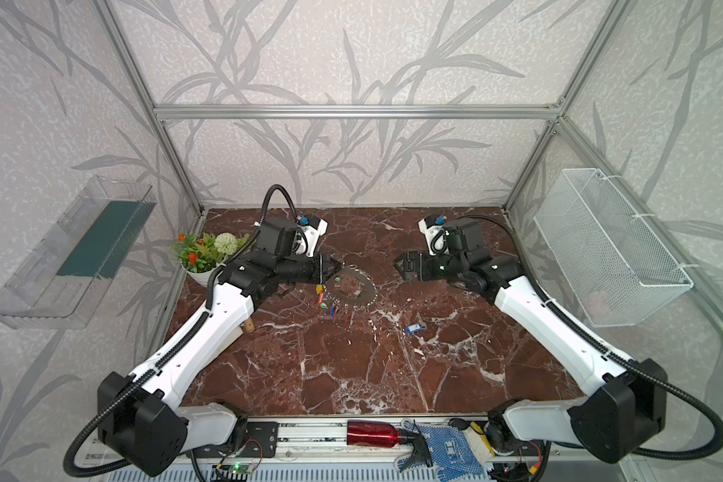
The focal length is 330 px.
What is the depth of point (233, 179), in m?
1.189
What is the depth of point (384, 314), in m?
0.963
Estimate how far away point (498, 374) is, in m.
0.856
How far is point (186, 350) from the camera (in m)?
0.444
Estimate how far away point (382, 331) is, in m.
0.928
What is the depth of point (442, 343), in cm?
90.4
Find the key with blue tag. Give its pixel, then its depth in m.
(417, 327), 0.927 m
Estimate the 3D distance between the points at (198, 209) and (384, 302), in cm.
79.1
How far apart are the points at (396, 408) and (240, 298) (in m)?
0.526
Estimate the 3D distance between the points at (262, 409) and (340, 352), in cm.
23.7
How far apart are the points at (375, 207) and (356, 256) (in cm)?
23.6
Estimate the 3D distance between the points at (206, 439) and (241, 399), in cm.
24.4
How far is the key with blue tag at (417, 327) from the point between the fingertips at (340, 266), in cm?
33.6
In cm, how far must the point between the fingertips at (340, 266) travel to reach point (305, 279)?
11.6
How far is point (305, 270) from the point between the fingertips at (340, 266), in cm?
12.2
